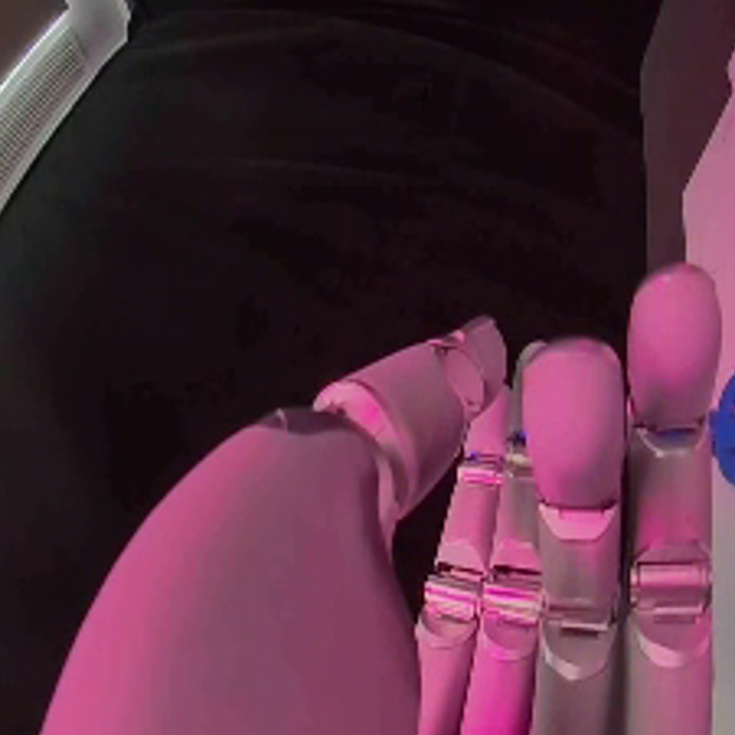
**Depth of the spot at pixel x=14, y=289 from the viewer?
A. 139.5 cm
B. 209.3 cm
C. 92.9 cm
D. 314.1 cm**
C. 92.9 cm

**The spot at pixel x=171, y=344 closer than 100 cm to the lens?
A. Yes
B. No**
A. Yes

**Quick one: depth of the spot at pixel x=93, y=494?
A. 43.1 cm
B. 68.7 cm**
B. 68.7 cm

